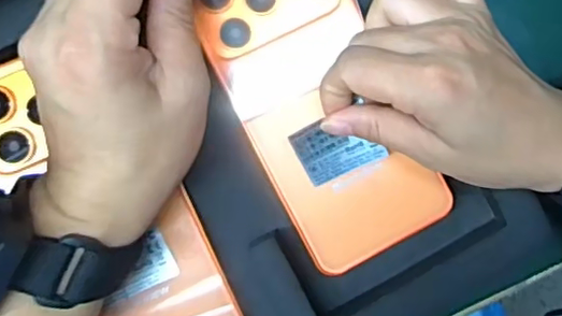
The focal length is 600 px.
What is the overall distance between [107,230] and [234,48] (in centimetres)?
9.9

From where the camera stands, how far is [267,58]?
0.977ft

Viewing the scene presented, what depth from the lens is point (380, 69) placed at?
9.45 inches

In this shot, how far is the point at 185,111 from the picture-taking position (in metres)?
0.25

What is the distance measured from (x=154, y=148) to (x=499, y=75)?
0.14 m

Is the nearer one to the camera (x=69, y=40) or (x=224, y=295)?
(x=69, y=40)

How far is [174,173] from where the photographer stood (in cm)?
26.0

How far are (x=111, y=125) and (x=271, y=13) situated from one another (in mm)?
99

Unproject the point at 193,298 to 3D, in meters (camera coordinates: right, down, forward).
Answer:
(-0.038, 0.065, 0.305)

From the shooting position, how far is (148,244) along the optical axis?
30.5 cm

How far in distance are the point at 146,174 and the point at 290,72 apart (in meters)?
0.09

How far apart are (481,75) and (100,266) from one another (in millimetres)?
168

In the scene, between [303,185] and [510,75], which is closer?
[510,75]

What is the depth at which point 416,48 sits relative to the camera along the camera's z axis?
245mm

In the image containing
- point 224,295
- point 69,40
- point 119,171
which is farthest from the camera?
point 224,295

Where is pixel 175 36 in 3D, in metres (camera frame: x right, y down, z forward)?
(-0.041, -0.049, 0.250)

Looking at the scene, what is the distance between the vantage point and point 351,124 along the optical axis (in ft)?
0.89

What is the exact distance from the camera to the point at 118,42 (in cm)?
22.7

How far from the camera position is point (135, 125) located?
23.9 centimetres

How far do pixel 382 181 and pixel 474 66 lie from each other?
3.31 inches

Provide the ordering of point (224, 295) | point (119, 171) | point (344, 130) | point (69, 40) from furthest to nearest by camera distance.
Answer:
point (224, 295), point (344, 130), point (119, 171), point (69, 40)

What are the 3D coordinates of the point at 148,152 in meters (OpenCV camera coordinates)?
(-0.049, -0.003, 0.247)

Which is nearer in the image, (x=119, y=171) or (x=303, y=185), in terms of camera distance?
(x=119, y=171)
